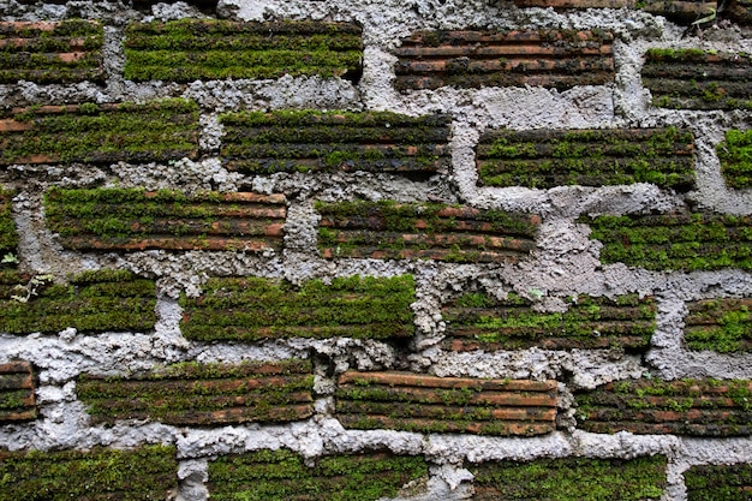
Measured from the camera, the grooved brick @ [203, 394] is 75.0 cm away.
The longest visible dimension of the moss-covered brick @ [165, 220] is 21.9 cm.
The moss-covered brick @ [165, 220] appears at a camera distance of 74.6 cm.
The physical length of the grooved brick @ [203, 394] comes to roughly 21.6 cm.
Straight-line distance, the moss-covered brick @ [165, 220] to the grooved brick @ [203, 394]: 16.5 cm.
